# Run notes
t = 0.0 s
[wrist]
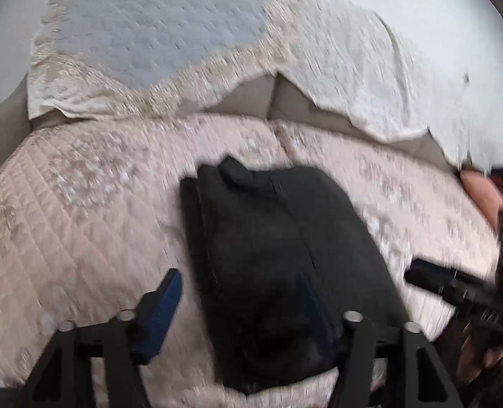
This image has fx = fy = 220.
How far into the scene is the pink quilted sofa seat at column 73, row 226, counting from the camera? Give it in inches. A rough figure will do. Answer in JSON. {"estimate_in": 8}
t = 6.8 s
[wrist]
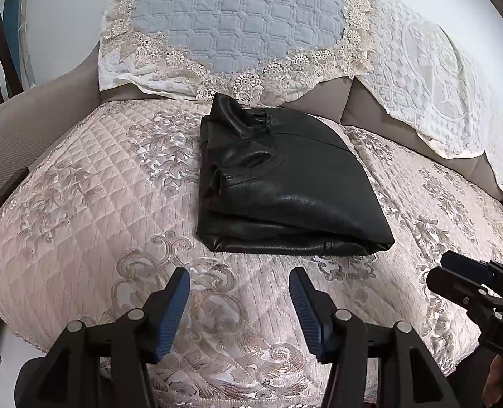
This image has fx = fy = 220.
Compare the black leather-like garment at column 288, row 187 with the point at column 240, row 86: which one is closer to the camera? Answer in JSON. {"estimate": "black leather-like garment at column 288, row 187"}
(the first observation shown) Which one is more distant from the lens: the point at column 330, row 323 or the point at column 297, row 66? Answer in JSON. {"estimate": "point at column 297, row 66"}
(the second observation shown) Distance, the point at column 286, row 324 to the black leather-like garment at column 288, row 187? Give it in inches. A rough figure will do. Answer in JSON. {"estimate_in": 5}
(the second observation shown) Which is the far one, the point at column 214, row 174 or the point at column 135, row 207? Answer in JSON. {"estimate": "point at column 135, row 207"}
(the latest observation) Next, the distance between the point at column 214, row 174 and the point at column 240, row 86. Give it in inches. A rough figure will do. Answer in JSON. {"estimate_in": 15}
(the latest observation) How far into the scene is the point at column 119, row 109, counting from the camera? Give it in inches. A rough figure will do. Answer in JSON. {"estimate_in": 16}
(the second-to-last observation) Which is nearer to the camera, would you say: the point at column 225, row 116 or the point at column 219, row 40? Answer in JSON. {"estimate": "point at column 219, row 40"}
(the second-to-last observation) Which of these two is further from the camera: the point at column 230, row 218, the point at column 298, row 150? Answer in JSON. {"estimate": "point at column 298, row 150"}
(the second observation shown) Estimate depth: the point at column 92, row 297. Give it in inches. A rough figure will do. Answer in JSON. {"estimate_in": 6}
